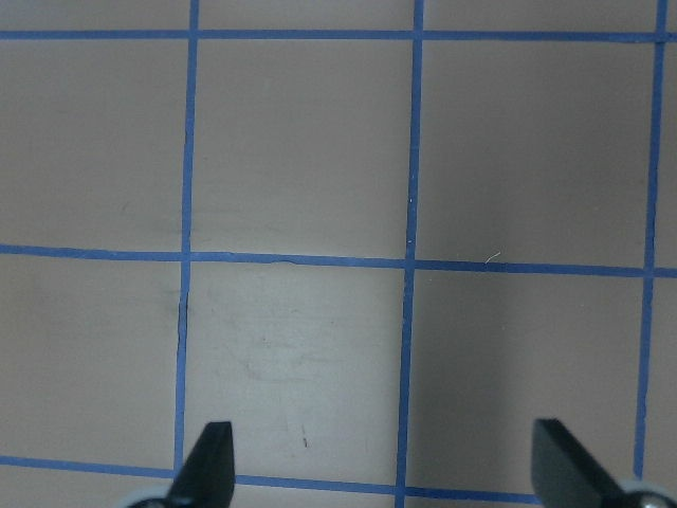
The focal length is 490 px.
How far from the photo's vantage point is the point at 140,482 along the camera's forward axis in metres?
0.537

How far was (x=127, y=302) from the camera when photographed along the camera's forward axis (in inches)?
21.12

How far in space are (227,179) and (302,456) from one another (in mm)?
308

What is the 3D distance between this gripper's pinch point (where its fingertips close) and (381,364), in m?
0.363

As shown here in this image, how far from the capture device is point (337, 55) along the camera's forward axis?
0.518 m

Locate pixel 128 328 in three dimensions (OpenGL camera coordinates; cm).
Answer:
(-23.5, -8.3, -53.7)

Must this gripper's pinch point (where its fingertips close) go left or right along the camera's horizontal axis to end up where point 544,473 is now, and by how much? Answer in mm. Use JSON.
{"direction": "right", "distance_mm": 44}

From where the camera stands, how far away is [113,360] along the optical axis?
1.765 ft

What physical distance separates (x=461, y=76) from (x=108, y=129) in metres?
0.385

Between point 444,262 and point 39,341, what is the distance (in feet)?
1.491

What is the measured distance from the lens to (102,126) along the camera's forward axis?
1.762ft

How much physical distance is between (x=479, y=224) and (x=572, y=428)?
0.230 meters

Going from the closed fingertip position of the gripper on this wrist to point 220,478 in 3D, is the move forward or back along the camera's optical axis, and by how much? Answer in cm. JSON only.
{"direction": "back", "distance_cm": 2.9}

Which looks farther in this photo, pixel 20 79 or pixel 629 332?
pixel 20 79

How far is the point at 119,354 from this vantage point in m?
0.538

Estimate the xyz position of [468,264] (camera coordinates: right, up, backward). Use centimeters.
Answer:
(13.0, -1.1, -51.0)

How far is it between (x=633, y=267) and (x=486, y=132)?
0.203 meters

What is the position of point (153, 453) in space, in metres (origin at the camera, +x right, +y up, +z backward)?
(-0.208, -0.220, -0.536)

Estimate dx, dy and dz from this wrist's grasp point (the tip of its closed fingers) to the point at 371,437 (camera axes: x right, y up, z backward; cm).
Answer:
(1.9, -13.7, -35.8)

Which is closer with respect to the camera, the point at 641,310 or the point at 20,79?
the point at 641,310

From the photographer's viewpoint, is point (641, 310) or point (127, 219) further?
point (127, 219)

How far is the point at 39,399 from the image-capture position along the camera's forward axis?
0.545 meters

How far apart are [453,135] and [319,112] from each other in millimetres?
142

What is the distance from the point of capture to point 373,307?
0.517 meters

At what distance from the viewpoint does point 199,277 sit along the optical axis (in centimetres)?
53.0
